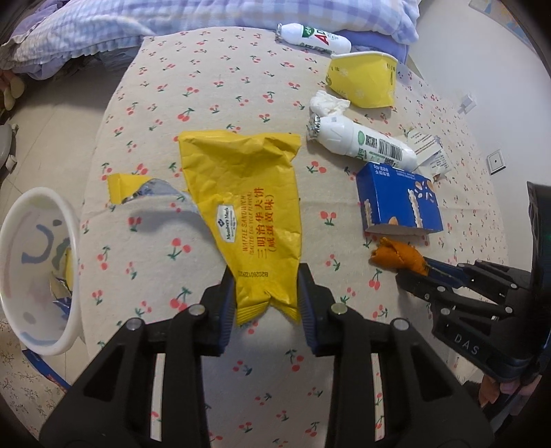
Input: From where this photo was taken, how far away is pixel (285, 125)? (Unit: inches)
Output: 7.3 inches
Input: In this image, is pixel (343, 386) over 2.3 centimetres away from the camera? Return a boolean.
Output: true
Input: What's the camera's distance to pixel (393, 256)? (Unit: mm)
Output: 151 millimetres
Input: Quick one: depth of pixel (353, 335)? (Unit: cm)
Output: 6.1 centimetres
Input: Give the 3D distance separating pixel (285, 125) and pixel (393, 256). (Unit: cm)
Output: 15.1 centimetres
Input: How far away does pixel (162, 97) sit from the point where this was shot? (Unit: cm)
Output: 17.8 centimetres
